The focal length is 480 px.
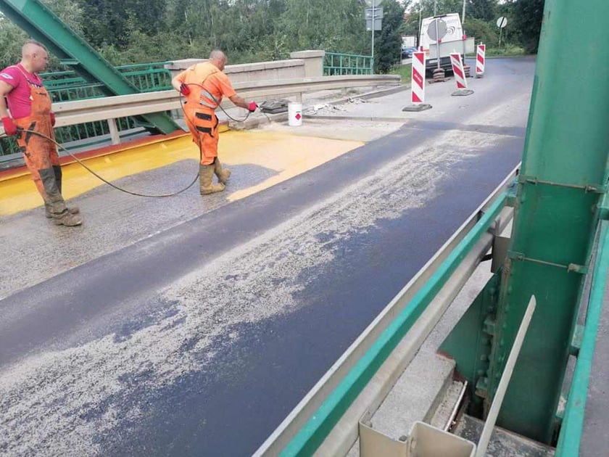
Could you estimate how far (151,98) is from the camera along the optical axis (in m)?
8.78

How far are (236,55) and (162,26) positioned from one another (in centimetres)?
539

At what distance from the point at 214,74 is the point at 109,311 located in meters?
3.63

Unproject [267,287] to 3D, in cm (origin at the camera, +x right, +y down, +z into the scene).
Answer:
(-32, 52, 418)

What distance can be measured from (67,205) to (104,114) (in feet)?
8.25

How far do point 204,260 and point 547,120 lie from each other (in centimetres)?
327

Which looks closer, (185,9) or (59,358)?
(59,358)

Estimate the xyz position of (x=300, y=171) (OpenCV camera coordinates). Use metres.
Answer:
(-0.06, -0.88, 7.39)

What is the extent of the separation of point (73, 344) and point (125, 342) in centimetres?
39

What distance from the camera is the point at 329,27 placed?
122 ft

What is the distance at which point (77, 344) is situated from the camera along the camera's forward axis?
3559mm

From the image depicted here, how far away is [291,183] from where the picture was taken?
6.88 m

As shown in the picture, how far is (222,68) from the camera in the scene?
6645 millimetres

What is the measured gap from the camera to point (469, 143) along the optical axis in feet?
28.3

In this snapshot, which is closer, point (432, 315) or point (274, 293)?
point (432, 315)

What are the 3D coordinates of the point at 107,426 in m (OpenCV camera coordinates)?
(-1.16, 1.17, 2.81)

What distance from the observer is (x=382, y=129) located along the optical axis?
10188mm

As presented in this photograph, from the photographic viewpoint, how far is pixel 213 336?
3.56 metres

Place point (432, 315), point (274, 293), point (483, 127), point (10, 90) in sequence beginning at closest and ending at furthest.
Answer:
point (432, 315) → point (274, 293) → point (10, 90) → point (483, 127)

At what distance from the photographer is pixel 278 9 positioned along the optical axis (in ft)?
133

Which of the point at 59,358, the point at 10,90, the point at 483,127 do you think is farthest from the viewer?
the point at 483,127

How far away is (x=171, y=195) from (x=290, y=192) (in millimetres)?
1646

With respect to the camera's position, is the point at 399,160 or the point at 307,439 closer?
the point at 307,439
